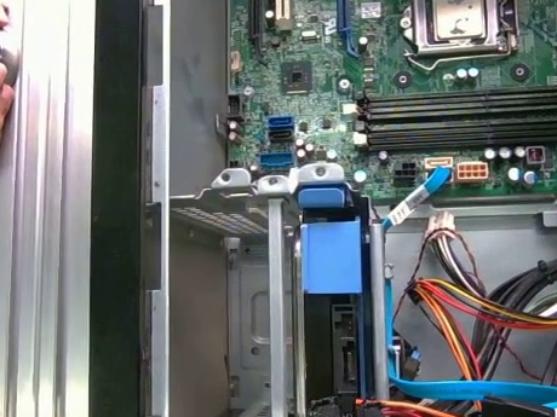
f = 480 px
Judging from the image, how far is the surface at (317,91) from the surface at (443,236), in centimetres? Digits only.
=> 13.1
Tell me the distance between the surface at (368,187) and the surface at (98,114). Measure in centimetres. Digits only.
=> 18.8
From where the camera sits, does the surface at (98,114) lie nearer than the surface at (443,236)?
=> yes
What distance is there between the surface at (139,274) and the surface at (299,108), in centimetres? Digits only.
=> 20.1
What is the depth value of the surface at (139,274), in centimetres? Digits only.
=> 17.2
Tell me how far into the scene the surface at (368,187) sits, measured from the camera. Measure in centimetres. Digits only.
=> 32.1
